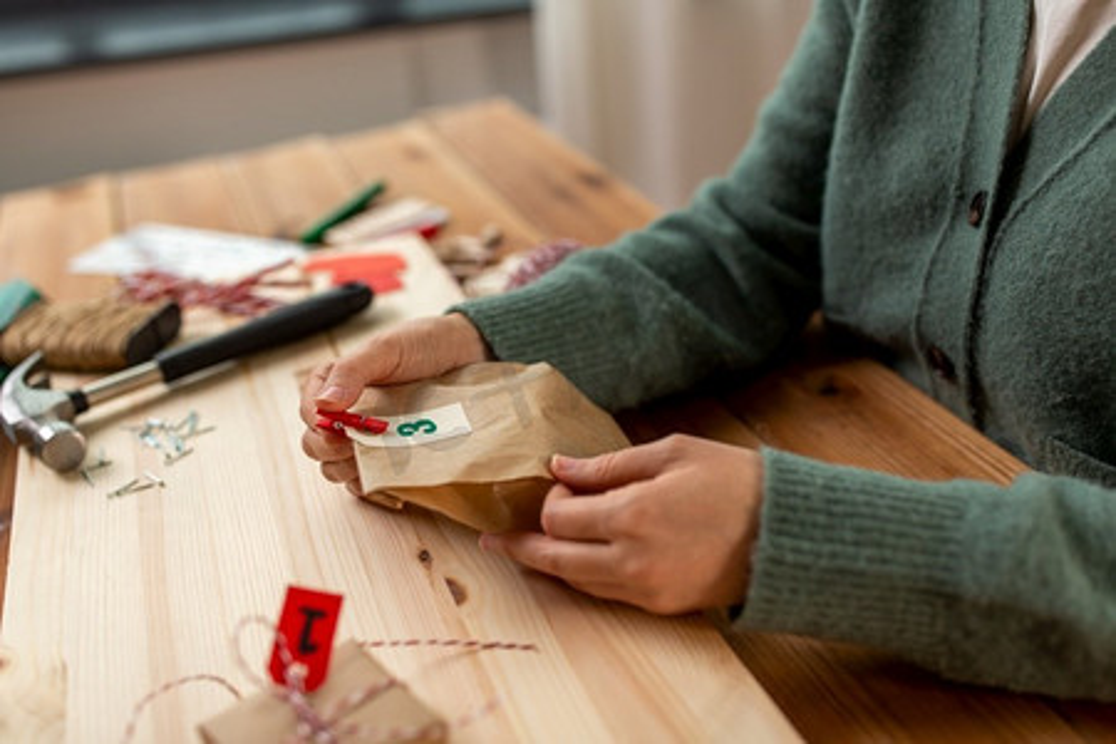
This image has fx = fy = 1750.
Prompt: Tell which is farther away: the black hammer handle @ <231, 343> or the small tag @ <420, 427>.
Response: black hammer handle

